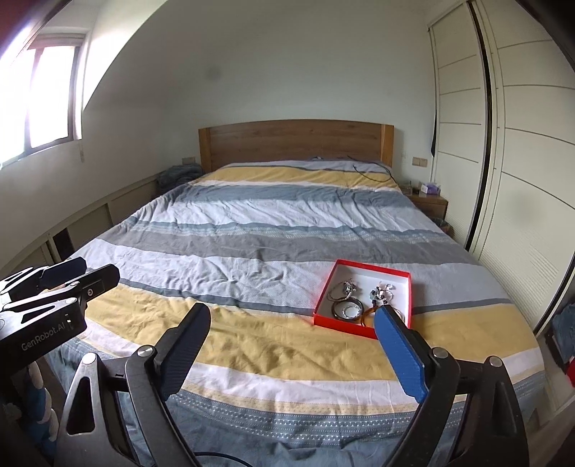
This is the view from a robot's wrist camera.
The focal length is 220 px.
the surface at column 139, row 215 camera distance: 39.8 in
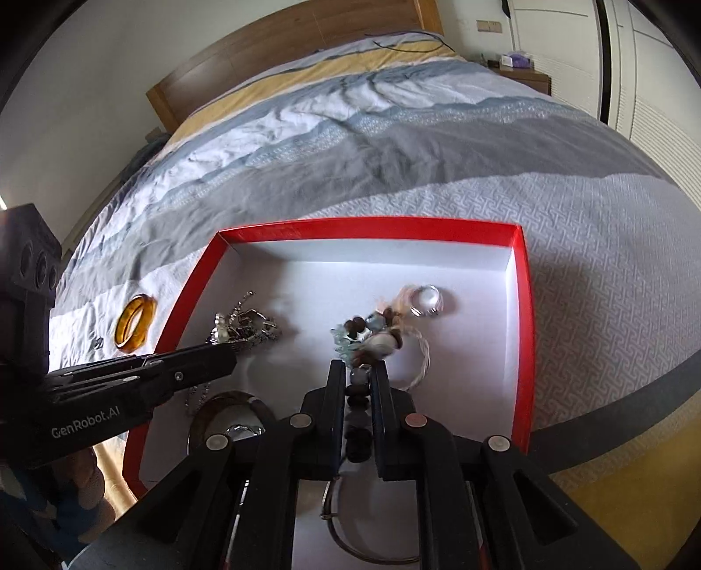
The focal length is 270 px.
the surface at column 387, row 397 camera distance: 3.5 in
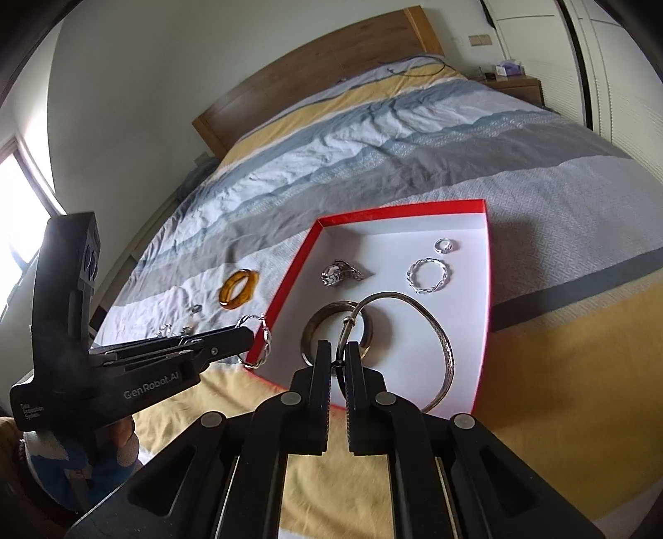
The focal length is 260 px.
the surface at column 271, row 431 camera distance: 2.4 in
